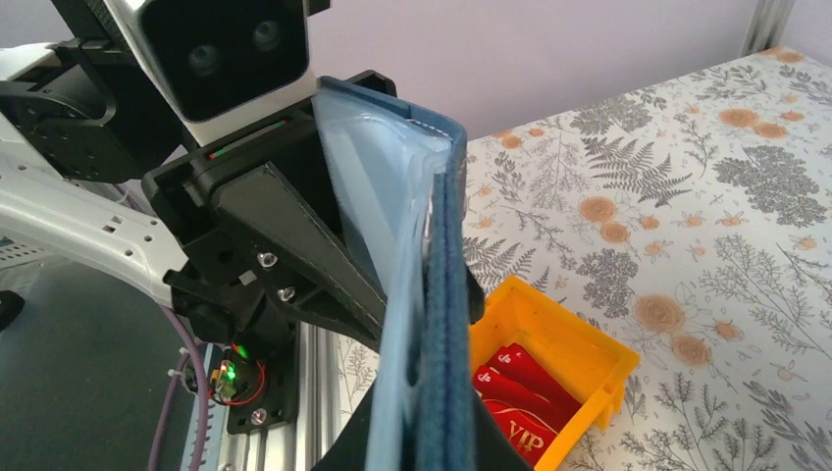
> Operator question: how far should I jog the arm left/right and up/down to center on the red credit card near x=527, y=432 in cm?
right: 8.1, down: 21.1
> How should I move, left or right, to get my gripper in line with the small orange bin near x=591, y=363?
right
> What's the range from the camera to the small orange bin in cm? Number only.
33.2
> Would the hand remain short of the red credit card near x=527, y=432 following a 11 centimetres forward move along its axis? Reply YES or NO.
YES.
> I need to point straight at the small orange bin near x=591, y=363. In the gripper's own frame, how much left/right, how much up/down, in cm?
right: 13.0, down: 16.0
